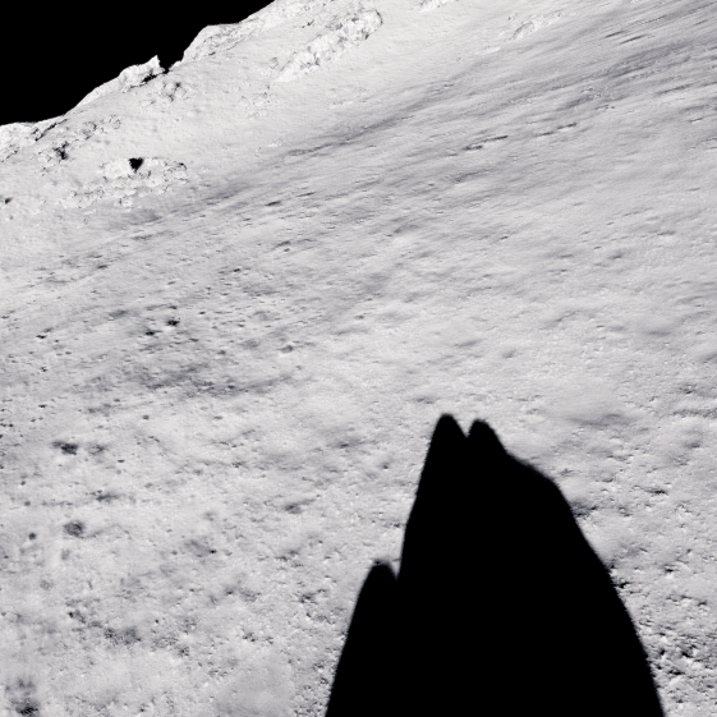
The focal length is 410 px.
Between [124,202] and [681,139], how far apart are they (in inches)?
1372

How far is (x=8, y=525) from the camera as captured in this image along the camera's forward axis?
11.6 m

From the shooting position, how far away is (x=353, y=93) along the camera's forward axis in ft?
121

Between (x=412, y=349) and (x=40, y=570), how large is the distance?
11223mm

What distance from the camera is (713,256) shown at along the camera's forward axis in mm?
9758

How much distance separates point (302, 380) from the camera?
41.1 feet

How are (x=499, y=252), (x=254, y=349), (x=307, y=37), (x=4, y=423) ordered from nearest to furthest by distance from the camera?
1. (x=499, y=252)
2. (x=254, y=349)
3. (x=4, y=423)
4. (x=307, y=37)

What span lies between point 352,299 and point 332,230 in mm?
5467

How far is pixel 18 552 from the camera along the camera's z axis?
10840 mm

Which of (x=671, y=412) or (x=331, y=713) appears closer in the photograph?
(x=331, y=713)

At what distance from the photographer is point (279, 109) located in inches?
1513

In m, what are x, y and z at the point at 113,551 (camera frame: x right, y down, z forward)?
(-6.09, 4.80, 10.11)

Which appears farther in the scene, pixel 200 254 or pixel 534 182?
pixel 200 254

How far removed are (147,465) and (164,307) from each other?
8.87m

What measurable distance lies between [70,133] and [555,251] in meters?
49.5

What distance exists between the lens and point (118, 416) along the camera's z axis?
45.6ft

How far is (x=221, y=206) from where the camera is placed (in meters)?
26.8

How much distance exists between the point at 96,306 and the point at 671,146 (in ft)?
81.6

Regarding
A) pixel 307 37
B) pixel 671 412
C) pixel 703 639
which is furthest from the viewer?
pixel 307 37

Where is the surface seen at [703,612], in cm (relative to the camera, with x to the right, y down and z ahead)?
(477, 351, 556)

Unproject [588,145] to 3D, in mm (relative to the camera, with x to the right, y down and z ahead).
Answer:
(8690, -8039, 15530)

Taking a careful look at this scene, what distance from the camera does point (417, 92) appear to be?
106ft

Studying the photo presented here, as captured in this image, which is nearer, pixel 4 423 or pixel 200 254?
pixel 4 423
